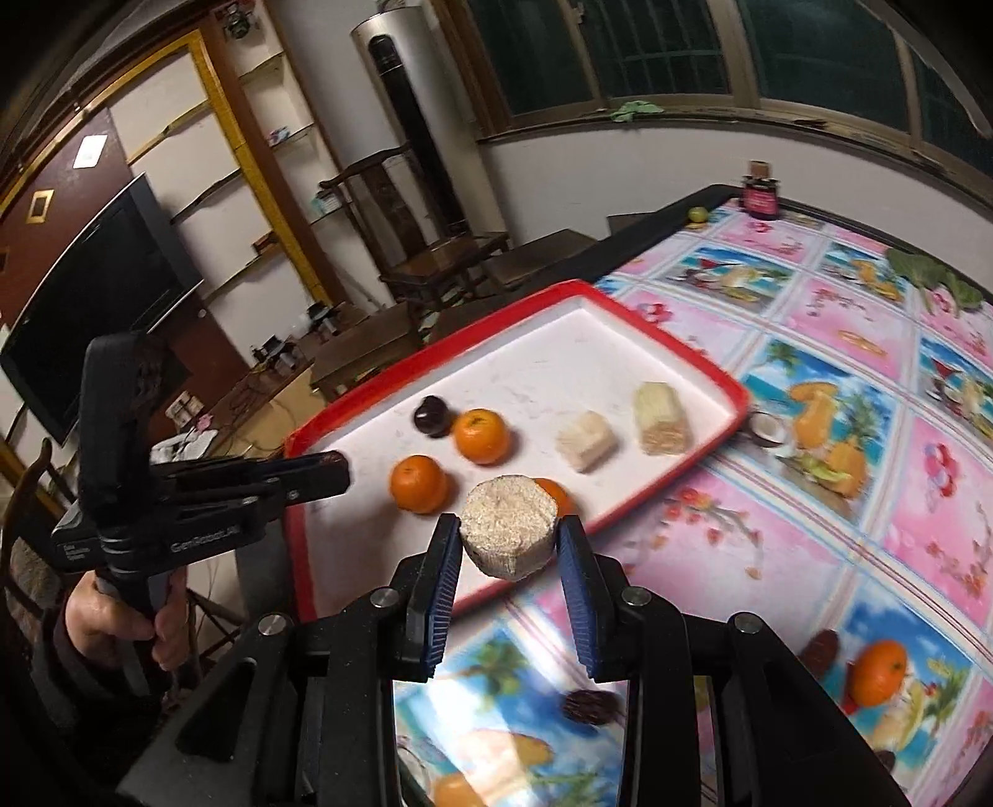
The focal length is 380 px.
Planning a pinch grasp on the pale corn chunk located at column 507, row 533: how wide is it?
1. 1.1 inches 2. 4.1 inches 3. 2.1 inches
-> 1. 1.1 inches
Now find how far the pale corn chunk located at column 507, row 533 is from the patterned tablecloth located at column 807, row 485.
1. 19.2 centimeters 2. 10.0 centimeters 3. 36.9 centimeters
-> 1. 19.2 centimeters
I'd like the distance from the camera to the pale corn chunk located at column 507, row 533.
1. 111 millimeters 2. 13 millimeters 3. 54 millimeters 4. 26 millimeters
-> 1. 111 millimeters
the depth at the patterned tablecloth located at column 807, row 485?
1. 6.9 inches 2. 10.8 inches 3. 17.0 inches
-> 1. 6.9 inches
